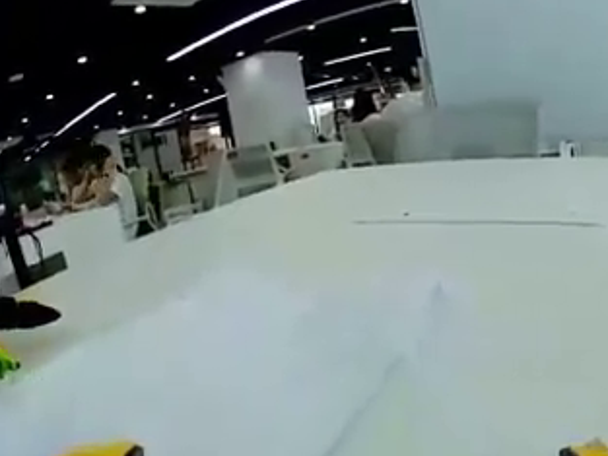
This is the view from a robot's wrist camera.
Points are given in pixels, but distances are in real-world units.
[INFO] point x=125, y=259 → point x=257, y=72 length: 532 cm
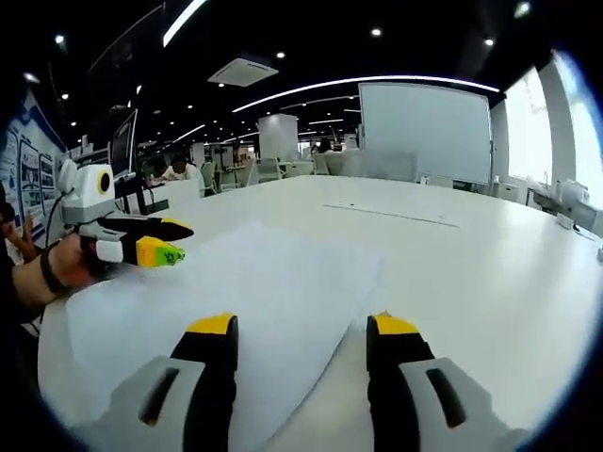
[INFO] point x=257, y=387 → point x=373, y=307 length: 10 cm
